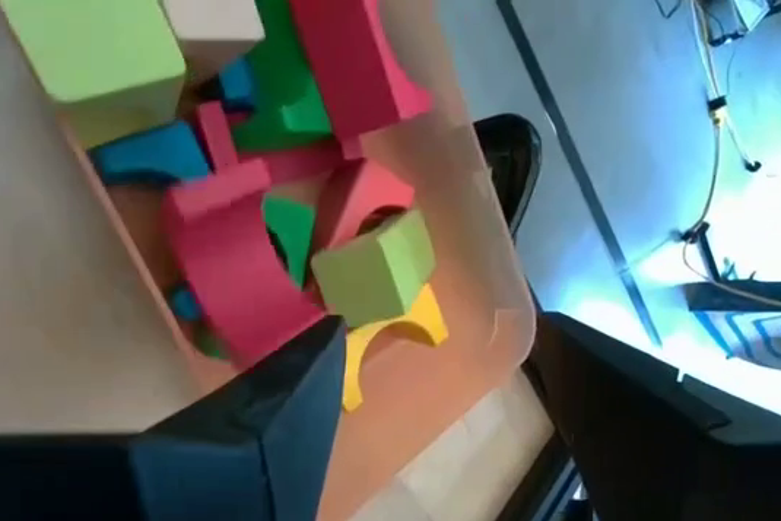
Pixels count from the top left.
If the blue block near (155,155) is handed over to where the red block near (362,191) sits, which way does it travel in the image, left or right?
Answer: Right
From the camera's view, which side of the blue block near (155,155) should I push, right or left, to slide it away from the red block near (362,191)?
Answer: Right
